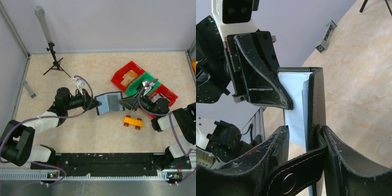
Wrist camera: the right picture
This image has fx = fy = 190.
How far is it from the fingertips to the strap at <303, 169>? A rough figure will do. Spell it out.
Six centimetres

